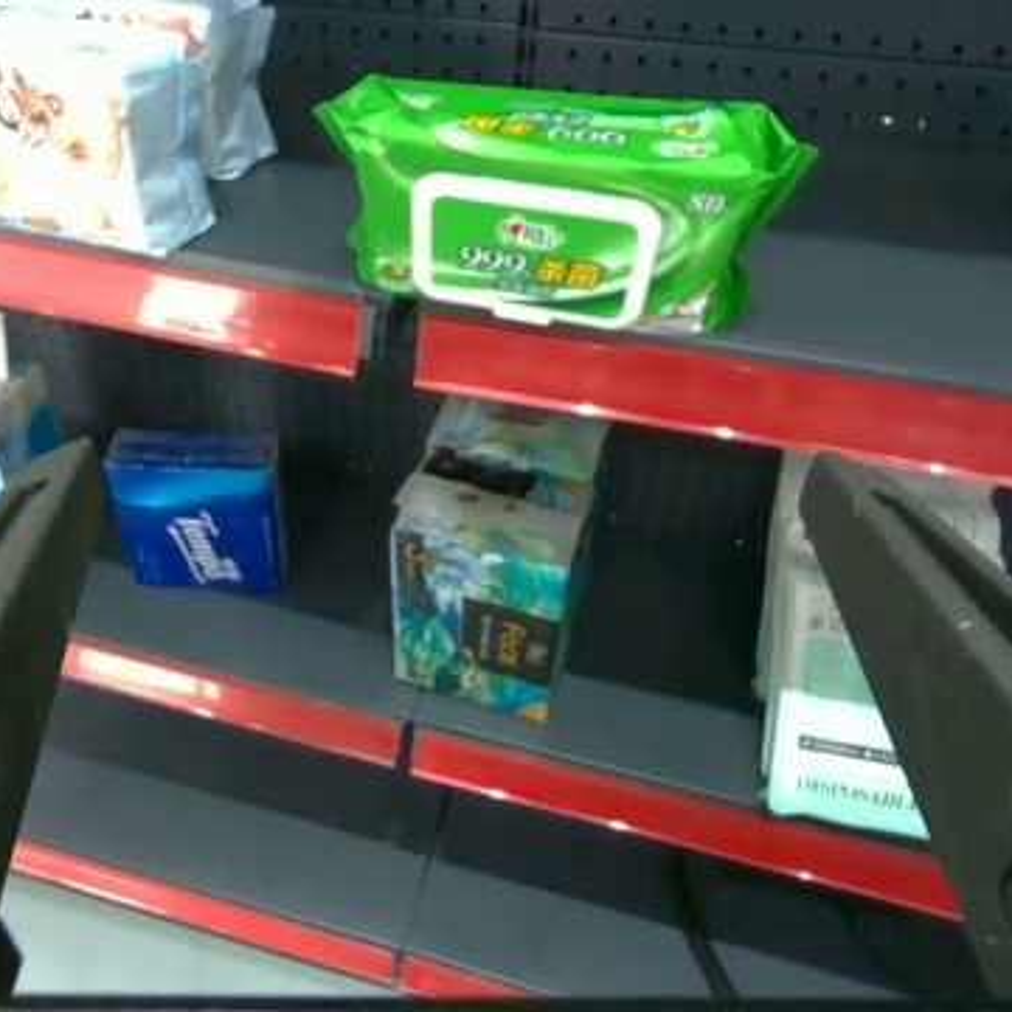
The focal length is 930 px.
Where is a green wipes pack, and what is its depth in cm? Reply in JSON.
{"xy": [569, 209], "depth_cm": 41.8}
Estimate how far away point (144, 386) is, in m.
0.994
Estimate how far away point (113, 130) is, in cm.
47.3
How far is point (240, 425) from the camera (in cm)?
99.0
